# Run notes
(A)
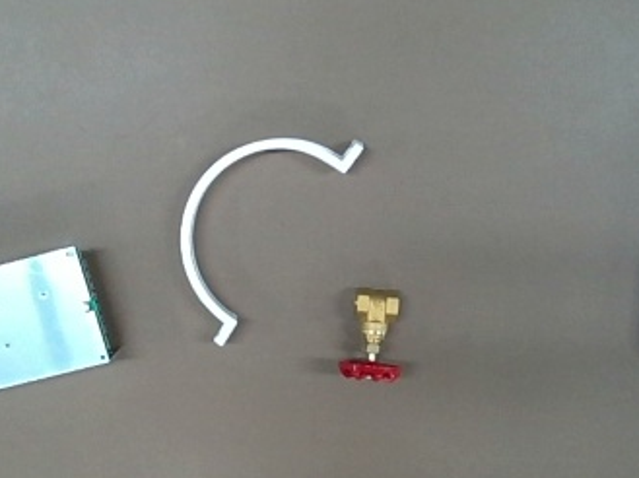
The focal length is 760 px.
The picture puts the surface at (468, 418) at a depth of 655 mm.
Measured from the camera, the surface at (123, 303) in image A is 627 mm away.
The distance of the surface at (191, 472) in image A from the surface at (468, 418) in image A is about 248 mm.
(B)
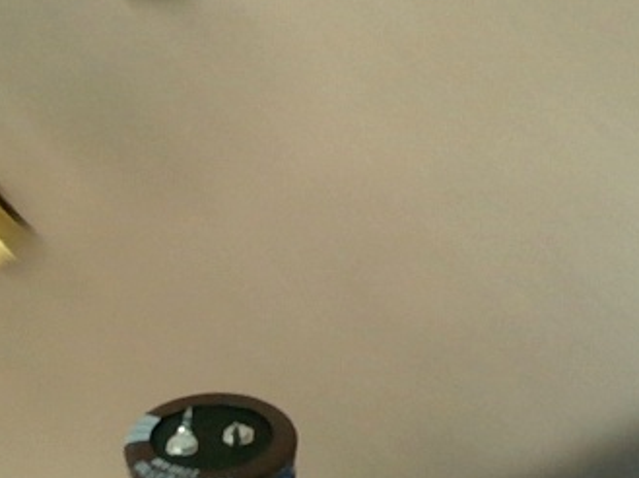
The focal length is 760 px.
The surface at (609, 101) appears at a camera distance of 275 mm.
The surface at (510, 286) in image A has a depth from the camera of 643 mm.
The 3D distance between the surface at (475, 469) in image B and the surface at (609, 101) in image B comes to 157 mm.
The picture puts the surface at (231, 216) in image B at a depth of 303 mm.
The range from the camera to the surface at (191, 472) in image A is 649 mm.
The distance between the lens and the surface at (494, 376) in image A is 651 mm.
